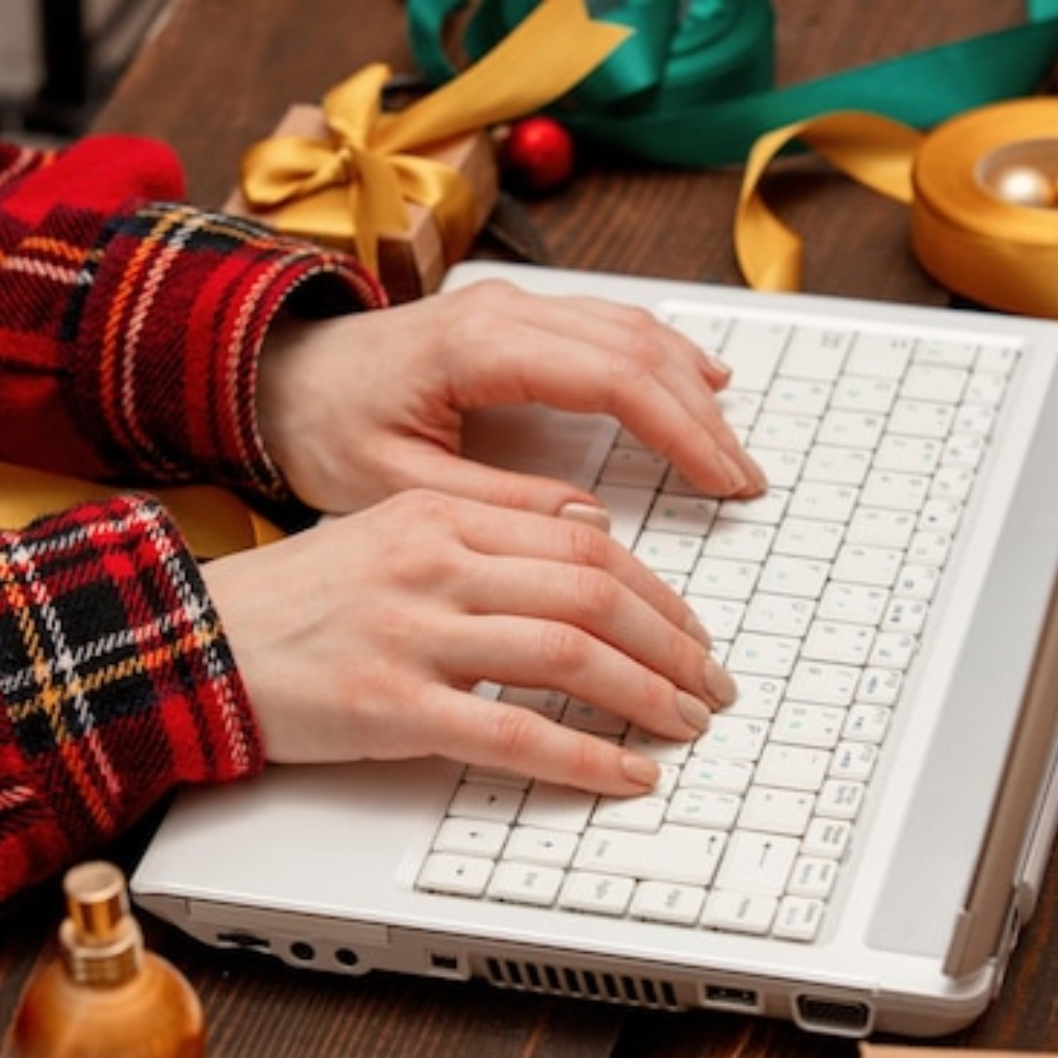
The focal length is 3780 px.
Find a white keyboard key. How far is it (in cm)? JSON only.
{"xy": [654, 854], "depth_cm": 103.3}
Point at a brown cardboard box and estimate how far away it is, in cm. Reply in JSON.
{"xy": [394, 250], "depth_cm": 127.5}
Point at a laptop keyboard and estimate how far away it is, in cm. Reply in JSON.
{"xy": [770, 628], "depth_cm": 110.6}
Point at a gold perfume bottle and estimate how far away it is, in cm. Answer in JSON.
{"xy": [108, 1013], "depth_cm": 89.1}
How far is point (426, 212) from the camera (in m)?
1.28
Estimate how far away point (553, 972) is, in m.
1.03
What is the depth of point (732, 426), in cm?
118.4
